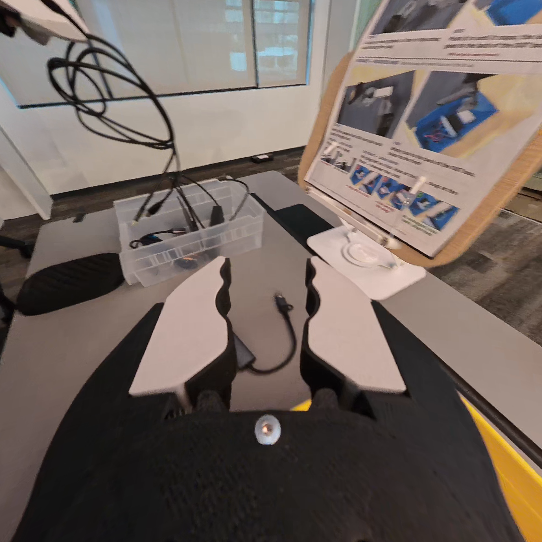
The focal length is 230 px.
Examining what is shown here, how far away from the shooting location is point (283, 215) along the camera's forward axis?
655mm

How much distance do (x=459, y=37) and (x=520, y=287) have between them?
1.749 meters

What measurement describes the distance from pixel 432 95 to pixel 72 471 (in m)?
0.431

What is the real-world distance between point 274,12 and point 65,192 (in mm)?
2866

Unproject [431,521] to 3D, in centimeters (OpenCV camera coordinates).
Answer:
(2.7, 4.2, 3.8)

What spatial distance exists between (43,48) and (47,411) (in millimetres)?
2861

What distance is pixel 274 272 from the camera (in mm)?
489

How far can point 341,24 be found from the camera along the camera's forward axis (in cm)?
247.4

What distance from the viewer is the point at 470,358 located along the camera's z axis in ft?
1.144

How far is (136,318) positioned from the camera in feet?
1.344

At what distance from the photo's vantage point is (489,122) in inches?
9.68

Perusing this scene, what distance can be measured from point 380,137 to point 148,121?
277.5 centimetres

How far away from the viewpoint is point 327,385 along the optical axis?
70mm

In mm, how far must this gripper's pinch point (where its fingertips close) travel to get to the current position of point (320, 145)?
391

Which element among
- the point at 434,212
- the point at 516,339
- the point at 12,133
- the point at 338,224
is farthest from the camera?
the point at 12,133

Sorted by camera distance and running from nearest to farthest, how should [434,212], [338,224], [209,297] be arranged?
[209,297], [434,212], [338,224]

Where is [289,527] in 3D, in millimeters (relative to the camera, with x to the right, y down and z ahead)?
(3, 43, 38)

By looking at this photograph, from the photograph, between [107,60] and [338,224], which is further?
[107,60]

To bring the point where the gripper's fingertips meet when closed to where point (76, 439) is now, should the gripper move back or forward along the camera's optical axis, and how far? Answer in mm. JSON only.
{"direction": "back", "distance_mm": 93}

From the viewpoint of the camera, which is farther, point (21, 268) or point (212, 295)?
point (21, 268)

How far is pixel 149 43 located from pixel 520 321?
11.417 feet

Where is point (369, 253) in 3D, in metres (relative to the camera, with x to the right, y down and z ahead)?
(0.220, -0.038, 0.508)

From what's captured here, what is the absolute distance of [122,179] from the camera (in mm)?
2502

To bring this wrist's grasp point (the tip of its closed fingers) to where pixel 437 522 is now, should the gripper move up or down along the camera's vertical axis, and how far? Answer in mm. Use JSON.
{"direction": "down", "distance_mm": 49}

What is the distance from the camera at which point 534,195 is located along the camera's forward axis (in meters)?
2.209

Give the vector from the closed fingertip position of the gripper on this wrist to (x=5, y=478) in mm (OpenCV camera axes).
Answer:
(-300, 242, 112)

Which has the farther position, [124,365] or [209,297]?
[209,297]
